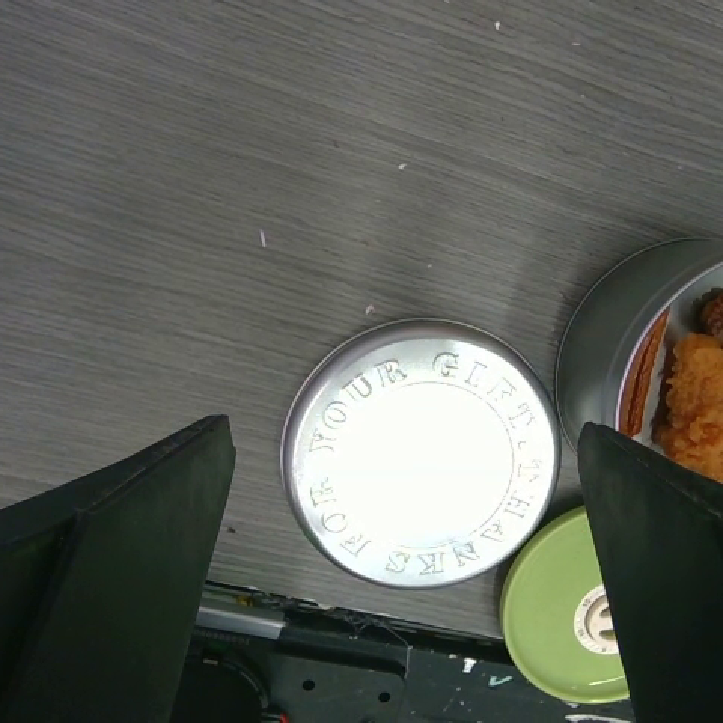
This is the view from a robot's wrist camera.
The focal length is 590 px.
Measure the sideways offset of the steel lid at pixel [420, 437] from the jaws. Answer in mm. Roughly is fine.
6mm to the right
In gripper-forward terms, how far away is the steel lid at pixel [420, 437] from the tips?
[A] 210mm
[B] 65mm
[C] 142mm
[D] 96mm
[B]
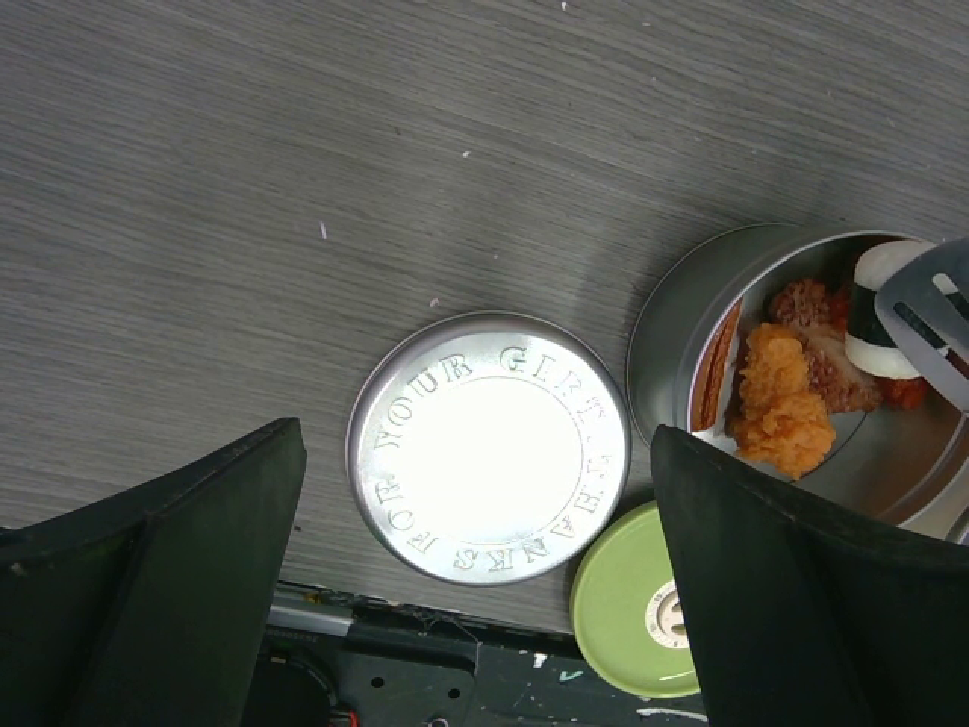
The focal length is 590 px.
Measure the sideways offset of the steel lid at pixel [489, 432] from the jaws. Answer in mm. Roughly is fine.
4mm to the right
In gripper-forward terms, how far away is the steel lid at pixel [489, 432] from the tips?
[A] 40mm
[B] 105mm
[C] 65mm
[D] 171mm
[C]
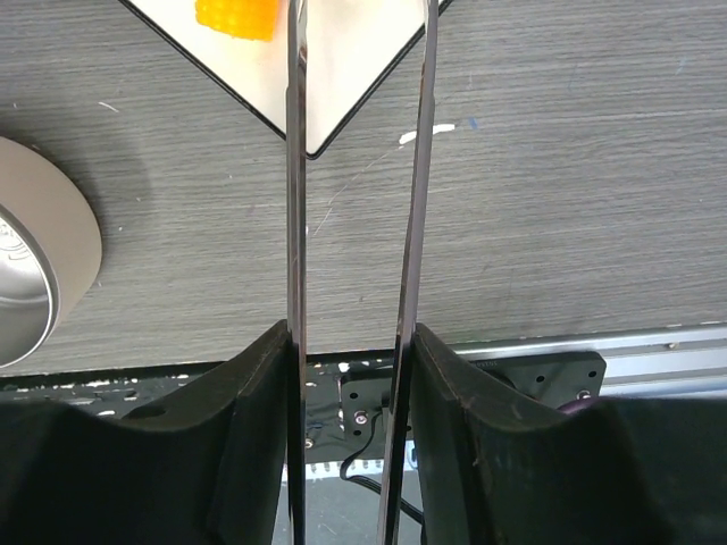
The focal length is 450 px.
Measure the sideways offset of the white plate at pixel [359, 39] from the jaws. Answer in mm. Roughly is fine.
3mm to the right
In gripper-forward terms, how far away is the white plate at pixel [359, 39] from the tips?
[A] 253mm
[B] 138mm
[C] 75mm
[B]
